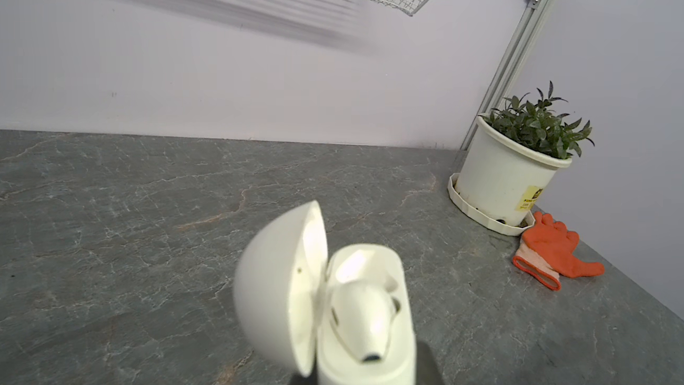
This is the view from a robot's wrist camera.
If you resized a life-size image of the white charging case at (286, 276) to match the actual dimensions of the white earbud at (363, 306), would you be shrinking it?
yes
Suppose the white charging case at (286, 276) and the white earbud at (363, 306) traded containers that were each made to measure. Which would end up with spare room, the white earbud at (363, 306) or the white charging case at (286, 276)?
the white earbud
